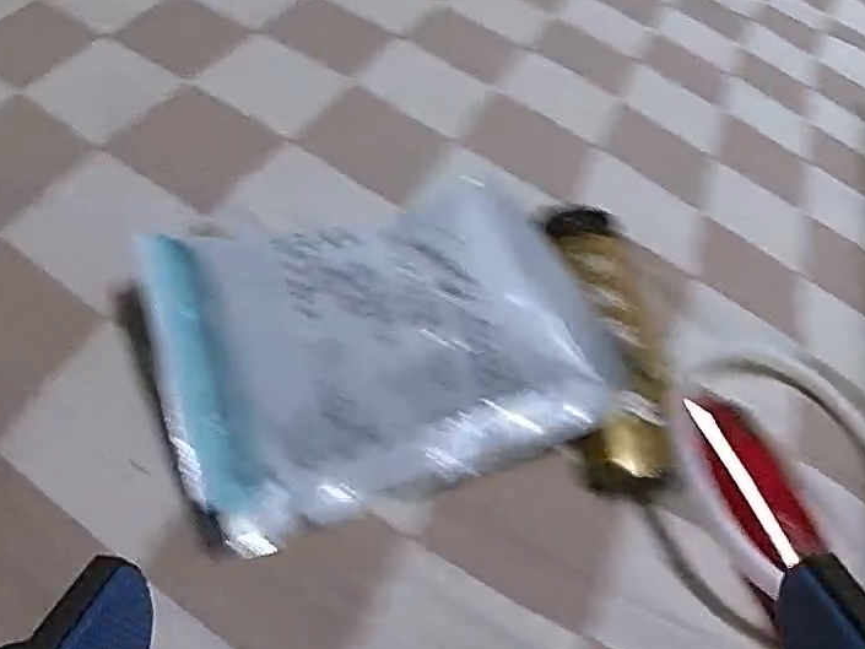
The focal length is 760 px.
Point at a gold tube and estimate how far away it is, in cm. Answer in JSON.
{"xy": [620, 367], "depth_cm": 17.0}
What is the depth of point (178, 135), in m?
0.187
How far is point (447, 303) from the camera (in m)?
0.155
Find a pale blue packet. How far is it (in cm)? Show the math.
Pixel: (356, 355)
Edge pixels: (347, 228), (420, 499)
Span in pixels = √((420 − 347)² + (499 − 228)²) = 281 px
Actual span ≈ 5.8 cm
Distance from the camera = focal length × actual span / span in pixels = 760 × 5.8 / 281 = 15.7 cm
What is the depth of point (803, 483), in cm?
17.7
